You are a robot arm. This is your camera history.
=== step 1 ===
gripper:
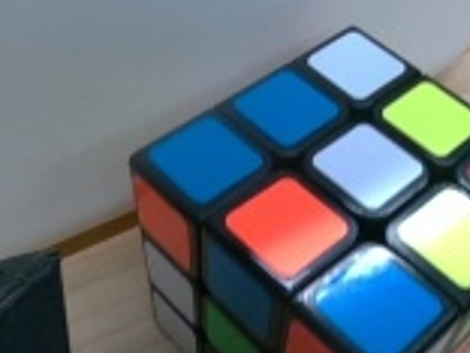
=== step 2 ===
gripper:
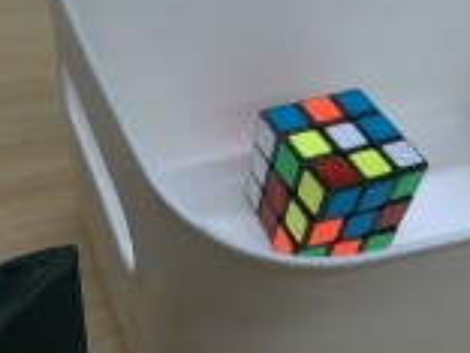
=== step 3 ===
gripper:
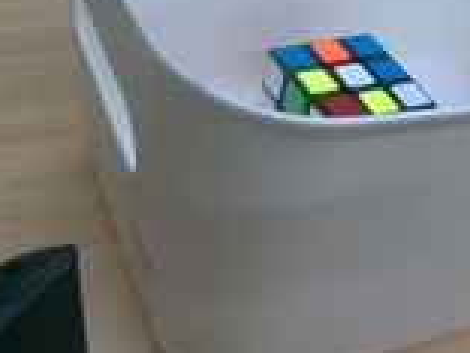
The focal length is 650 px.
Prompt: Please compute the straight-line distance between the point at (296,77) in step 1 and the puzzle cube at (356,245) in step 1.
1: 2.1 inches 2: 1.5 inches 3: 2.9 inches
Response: 2

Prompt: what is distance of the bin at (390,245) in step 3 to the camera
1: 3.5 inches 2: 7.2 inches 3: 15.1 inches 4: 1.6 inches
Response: 2

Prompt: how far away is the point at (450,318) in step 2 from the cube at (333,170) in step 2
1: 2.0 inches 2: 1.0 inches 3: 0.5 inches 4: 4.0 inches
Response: 4

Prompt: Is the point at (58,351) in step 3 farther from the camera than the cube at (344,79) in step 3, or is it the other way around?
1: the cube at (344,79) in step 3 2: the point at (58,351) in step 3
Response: 1

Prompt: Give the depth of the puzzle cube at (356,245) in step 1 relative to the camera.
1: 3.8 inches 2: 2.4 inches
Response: 1

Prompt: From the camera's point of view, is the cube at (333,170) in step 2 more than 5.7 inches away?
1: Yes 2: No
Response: 1

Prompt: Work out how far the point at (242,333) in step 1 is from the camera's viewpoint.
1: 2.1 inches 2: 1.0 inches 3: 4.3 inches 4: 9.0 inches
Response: 3

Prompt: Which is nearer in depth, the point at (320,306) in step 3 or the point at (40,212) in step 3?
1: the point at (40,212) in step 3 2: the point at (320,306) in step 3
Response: 2

